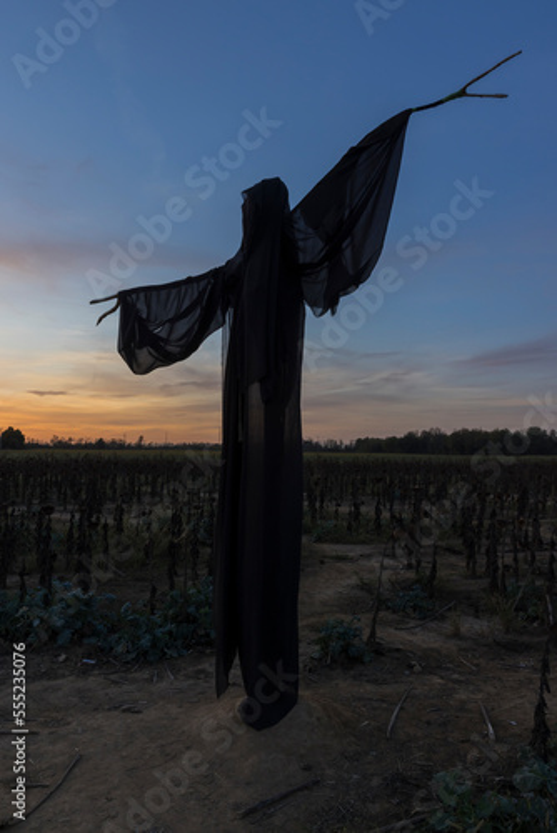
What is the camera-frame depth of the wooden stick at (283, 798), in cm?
285.2
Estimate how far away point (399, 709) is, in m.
3.752
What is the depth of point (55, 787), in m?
3.062
